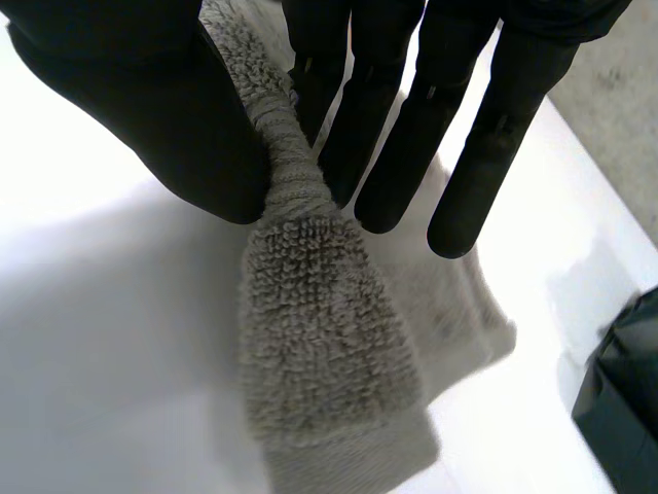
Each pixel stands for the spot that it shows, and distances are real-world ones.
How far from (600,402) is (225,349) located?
0.791ft

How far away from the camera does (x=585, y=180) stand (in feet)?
1.641

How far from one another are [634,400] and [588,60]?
48.4 cm

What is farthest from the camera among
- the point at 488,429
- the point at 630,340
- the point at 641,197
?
the point at 641,197

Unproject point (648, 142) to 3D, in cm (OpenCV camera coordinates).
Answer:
(42.2, -13.2, 52.4)

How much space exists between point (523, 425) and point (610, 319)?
0.596 ft

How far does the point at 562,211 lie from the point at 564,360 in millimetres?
182

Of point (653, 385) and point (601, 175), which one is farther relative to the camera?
point (601, 175)

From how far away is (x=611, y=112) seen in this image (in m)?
0.543

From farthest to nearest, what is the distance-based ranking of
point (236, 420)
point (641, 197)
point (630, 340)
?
point (641, 197)
point (630, 340)
point (236, 420)

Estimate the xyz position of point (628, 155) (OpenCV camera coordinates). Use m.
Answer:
(0.411, -0.119, 0.543)

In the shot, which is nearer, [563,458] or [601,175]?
[563,458]

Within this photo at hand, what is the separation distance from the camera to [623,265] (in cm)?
42.8

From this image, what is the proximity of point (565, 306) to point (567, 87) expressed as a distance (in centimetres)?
40.6

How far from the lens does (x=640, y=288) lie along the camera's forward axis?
424 millimetres

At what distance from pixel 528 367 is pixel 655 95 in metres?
0.471

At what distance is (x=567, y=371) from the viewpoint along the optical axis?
0.270 m

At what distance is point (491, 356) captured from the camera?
233 millimetres

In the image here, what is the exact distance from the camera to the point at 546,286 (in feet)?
1.008

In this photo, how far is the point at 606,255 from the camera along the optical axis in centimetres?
41.0

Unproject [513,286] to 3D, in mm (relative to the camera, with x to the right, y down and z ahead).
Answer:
(131, 30, 281)

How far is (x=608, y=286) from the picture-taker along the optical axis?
0.375m
